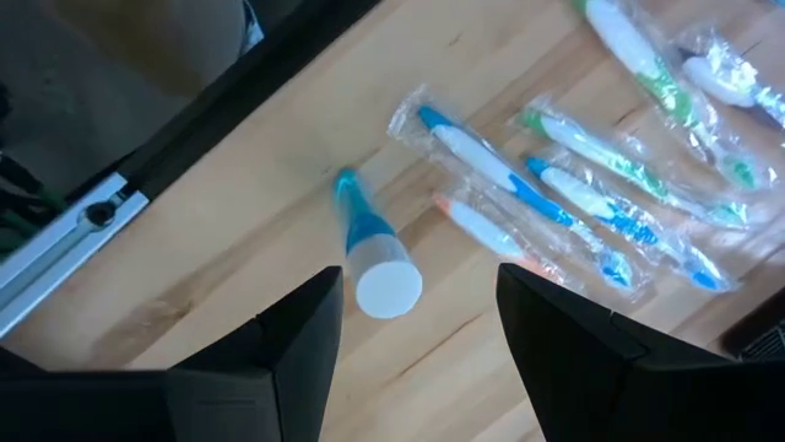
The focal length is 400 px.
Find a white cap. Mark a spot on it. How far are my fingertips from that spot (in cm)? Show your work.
Where the fingertips would meet: at (428, 284), depth ≈ 10.9 cm
White cap: at (373, 265), depth ≈ 12.2 cm
Ahead = object depth − fingertip depth = 12.2 − 10.9 = 1.3 cm
Right of the fingertips ≈ -1.6 cm
Down from the fingertips ≈ -0.4 cm
Total distance = √(ahead² + right² + down²) = √(1.3² + (-1.6)² + (-0.4)²) = 2.1 cm
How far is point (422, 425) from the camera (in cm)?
30.0
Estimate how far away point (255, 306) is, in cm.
23.4
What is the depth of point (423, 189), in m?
0.223
